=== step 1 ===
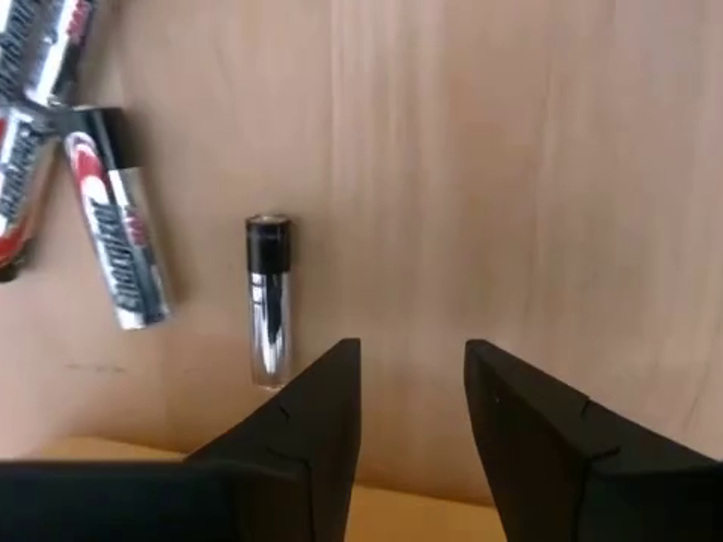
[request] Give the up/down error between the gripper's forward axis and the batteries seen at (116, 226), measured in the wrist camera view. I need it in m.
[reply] up by 0.030 metres
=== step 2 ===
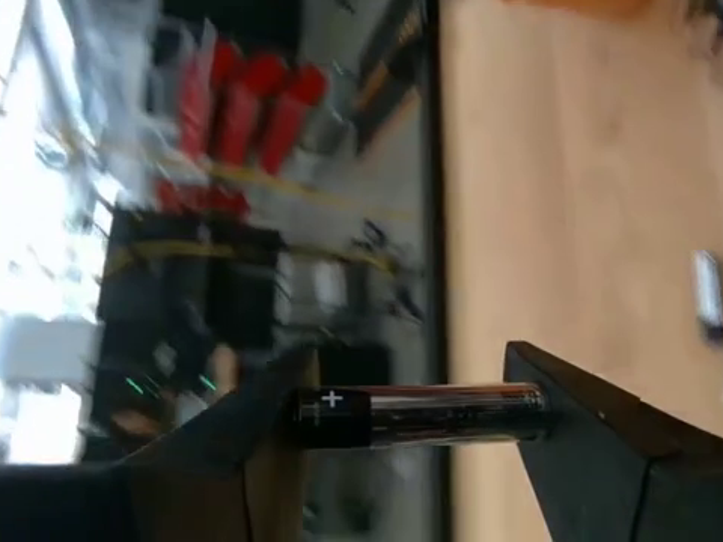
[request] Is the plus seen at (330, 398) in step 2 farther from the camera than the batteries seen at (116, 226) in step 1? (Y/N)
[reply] N
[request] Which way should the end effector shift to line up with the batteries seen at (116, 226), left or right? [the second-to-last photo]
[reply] left
